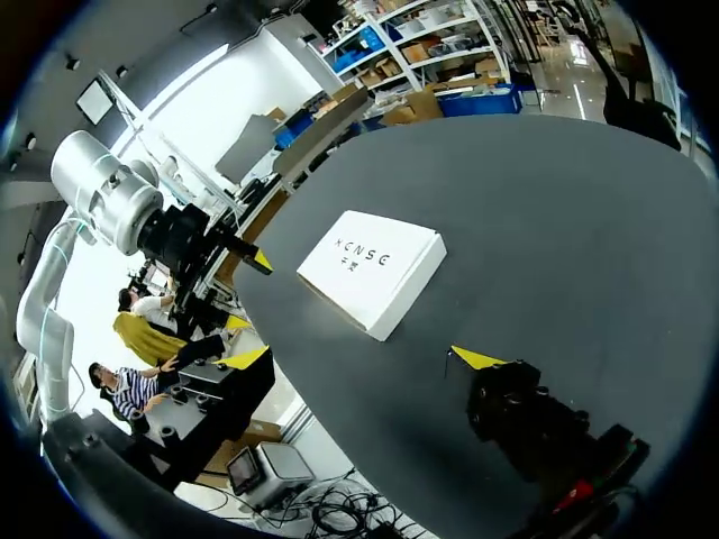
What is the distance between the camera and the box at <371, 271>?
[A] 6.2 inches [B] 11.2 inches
B
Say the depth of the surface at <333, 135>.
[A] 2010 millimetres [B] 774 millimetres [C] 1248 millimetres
A
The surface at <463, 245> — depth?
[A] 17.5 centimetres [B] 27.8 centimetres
B
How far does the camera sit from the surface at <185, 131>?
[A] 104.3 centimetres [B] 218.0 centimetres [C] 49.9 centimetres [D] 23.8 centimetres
B
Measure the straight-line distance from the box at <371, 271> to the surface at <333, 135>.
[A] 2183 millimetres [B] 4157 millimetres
A
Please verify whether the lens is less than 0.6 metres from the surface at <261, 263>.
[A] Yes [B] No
A
